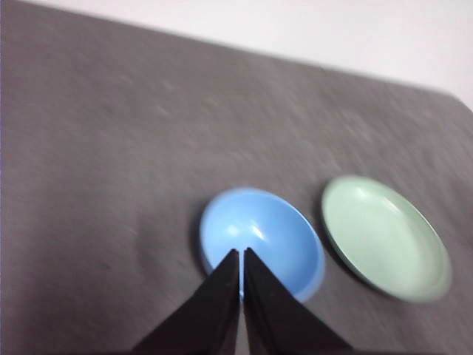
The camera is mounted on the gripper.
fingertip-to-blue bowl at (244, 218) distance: 28.0 cm
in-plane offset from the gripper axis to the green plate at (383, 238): 20.7 cm to the right, 18.6 cm down
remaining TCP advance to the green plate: 32.9 cm
